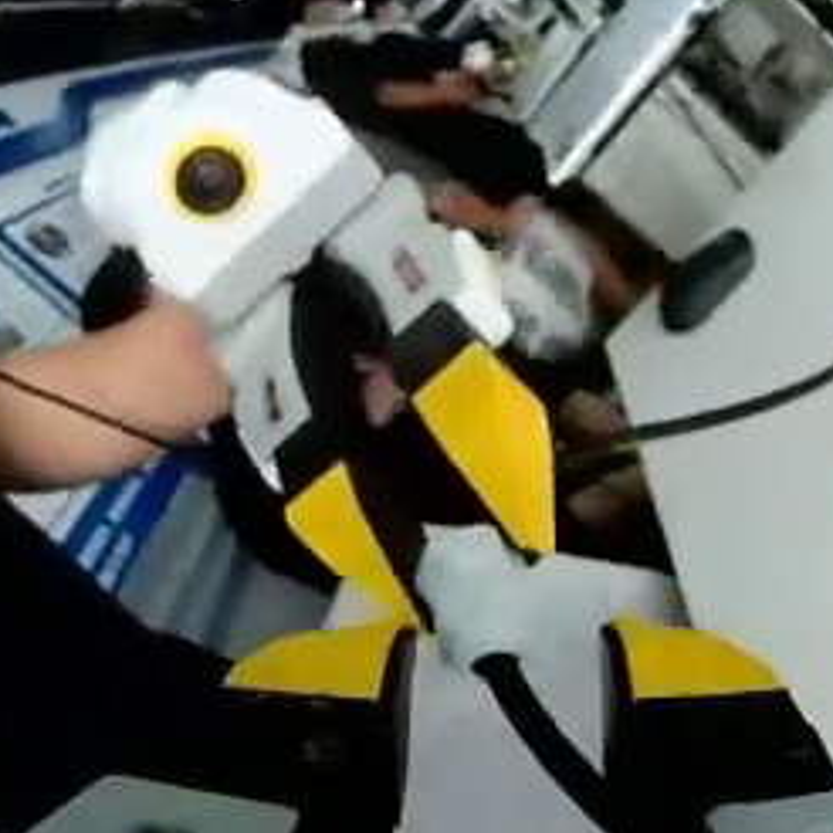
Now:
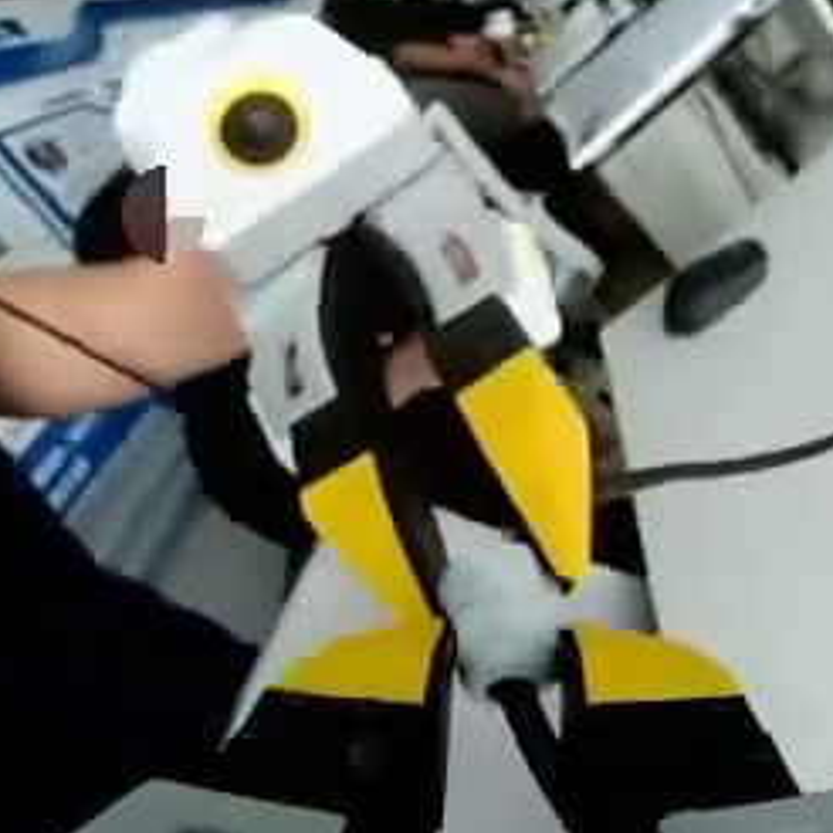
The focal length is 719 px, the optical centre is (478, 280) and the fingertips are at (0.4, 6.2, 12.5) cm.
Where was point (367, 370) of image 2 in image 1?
[342, 392]
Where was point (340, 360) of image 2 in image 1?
[313, 384]
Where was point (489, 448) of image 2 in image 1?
[447, 442]
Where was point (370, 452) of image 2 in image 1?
[343, 462]
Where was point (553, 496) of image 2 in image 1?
[514, 479]
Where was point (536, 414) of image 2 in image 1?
[493, 406]
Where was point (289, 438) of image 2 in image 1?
[274, 463]
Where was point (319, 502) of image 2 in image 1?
[302, 515]
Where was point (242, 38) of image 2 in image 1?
[189, 96]
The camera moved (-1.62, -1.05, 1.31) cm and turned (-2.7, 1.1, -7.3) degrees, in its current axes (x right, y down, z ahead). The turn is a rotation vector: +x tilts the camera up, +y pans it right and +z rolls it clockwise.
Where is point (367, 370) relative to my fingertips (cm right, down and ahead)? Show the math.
Same point in image 1: (342, 392)
Lens distortion: small
With the camera's turn undone = (342, 392) rotated by (2.7, -1.1, 7.3) degrees = (318, 339)
Shift in x = 318 − 367 = -49 px
Pixels from centre = 318 − 478 = -160 px
Depth = (focal length × move right − pixels from centre × move ahead) / shift = (719 × (-1.62) − (-160) × 1.31) / (-49) = (-1164.78 − (-209.6)) / (-49) = -955.18 / (-49) = 19.5 cm
Right of the camera = (x − centre x) × depth / focal length = (367 − 478) × 19.5 / 719 = -3.0 cm
Down from the camera = (y − centre y) × depth / focal length = (370 − 280) × 19.5 / 719 = 2.4 cm
From the fingertips = (right, down, depth) − fingertips = (-3.0, 2.4, 19.5) − (0.4, 6.2, 12.5) = (-3.4, -3.8, 7.0) cm
Between the fingers? no
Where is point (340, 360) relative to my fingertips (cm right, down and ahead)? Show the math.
Same point in image 1: (313, 384)
Lens distortion: small
With the camera's turn undone = (313, 384) rotated by (2.7, -1.1, 7.3) degrees = (290, 327)
Shift in x = 290 − 340 = -50 px
Pixels from centre = 290 − 478 = -188 px
Depth = (focal length × move right − pixels from centre × move ahead) / shift = (719 × (-1.62) − (-188) × 1.31) / (-50) = (-1164.78 − (-246.28)) / (-50) = -918.5 / (-50) = 18.4 cm
Right of the camera = (x − centre x) × depth / focal length = (340 − 478) × 18.4 / 719 = -3.5 cm
Down from the camera = (y − centre y) × depth / focal length = (360 − 280) × 18.4 / 719 = 2.0 cm
From the fingertips = (right, down, depth) − fingertips = (-3.5, 2.0, 18.4) − (0.4, 6.2, 12.5) = (-3.9, -4.2, 5.9) cm
Between the fingers? no
